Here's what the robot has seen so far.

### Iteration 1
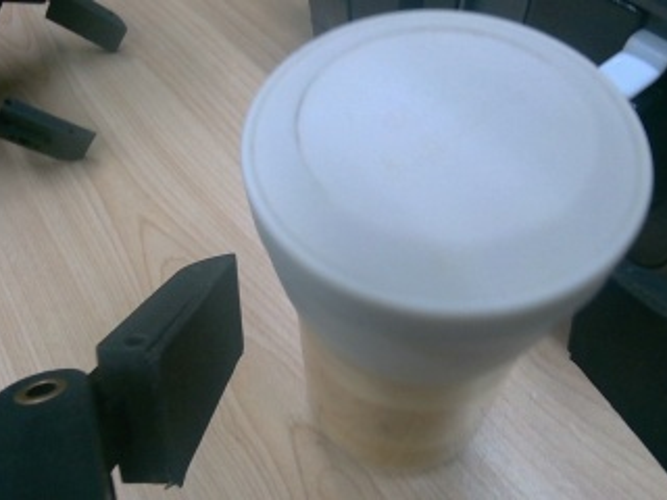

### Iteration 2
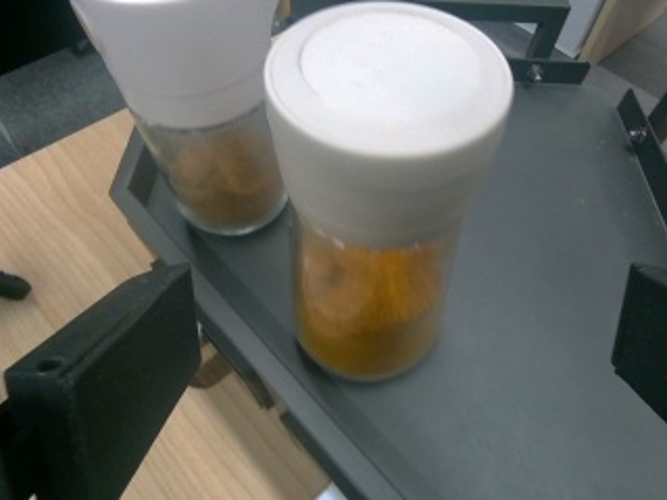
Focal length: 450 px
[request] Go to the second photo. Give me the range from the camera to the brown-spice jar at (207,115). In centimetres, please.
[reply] 15.3
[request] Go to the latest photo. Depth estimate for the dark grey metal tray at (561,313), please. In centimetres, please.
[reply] 19.3
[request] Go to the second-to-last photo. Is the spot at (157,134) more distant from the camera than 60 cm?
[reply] no
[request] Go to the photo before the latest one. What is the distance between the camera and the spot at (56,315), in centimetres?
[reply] 20.3
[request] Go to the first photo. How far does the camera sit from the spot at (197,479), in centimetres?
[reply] 16.4
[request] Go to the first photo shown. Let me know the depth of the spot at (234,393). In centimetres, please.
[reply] 17.4
